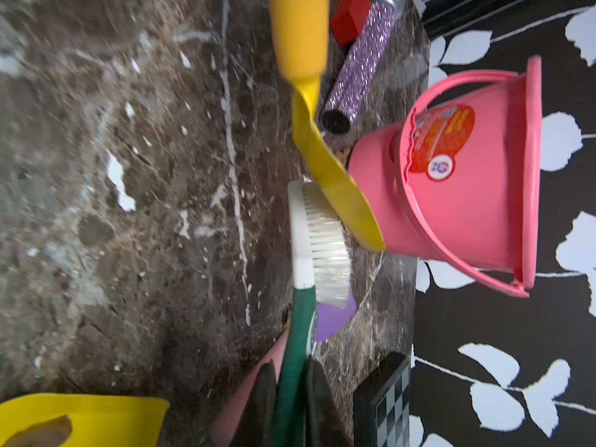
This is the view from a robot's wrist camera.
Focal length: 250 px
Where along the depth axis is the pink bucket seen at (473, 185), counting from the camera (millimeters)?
223 millimeters
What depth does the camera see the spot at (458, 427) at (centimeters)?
50.9 centimeters
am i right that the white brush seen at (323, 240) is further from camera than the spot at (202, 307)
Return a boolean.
false
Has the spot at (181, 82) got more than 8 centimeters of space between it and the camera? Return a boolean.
true
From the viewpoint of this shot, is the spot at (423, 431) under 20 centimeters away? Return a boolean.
false
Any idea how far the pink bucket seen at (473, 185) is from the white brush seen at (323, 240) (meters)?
0.172 meters
